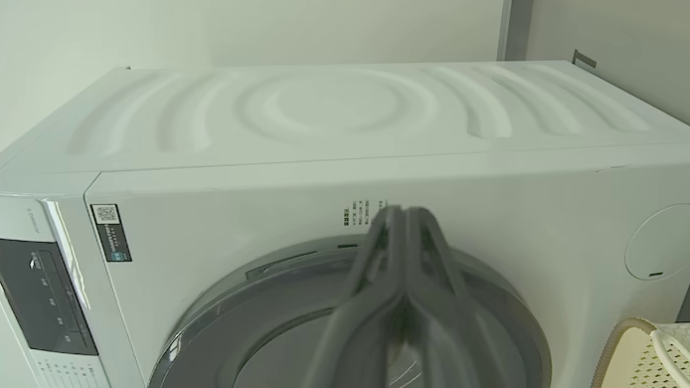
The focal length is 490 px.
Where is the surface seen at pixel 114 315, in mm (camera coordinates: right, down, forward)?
(-230, 121, 513)

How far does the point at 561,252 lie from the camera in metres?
0.499

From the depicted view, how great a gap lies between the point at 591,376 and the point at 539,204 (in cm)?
27.7

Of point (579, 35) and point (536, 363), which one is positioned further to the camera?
point (579, 35)

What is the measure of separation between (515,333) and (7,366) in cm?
129.2

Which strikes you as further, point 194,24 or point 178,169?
point 194,24

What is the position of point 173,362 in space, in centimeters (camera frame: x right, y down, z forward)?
(-17.0, 16.7, 50.6)

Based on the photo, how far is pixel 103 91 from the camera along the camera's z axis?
2.310ft

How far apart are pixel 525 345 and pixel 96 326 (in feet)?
1.456

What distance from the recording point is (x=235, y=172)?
468 mm

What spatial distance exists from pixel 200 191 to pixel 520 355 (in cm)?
36.7

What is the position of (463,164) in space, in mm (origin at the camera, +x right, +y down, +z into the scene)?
(119, -30, 484)

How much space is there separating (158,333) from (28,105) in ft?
2.280

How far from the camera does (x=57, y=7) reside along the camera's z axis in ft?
2.968

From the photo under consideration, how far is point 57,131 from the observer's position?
589 millimetres

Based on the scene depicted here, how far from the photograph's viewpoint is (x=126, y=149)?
0.525 meters

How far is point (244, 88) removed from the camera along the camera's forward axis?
26.44 inches

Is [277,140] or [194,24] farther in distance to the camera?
[194,24]

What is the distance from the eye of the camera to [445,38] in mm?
968

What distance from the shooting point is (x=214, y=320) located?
0.491m

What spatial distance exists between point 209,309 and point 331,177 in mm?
175
